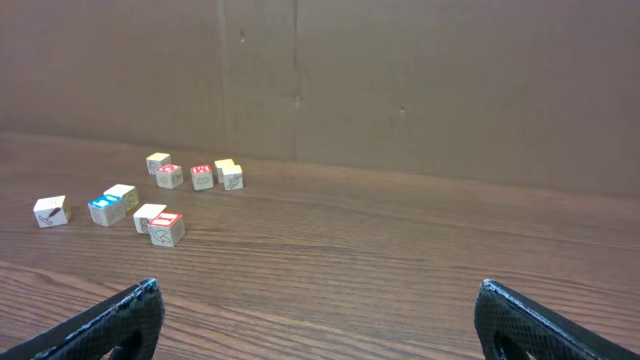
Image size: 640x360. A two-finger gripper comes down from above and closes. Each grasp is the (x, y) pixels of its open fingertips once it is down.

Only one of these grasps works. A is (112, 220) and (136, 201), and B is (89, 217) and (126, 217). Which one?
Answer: B

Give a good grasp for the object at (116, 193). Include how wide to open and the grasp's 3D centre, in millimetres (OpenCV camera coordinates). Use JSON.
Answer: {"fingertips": [[80, 220], [149, 200]], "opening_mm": 89, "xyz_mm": [-286, 45, 461]}

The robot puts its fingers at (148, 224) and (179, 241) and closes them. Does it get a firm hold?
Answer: No

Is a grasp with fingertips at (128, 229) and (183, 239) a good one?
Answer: Yes

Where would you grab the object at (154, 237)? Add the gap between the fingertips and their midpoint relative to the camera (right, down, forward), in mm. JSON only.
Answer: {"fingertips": [[135, 242], [189, 221]], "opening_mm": 70, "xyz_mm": [-198, 68, 417]}

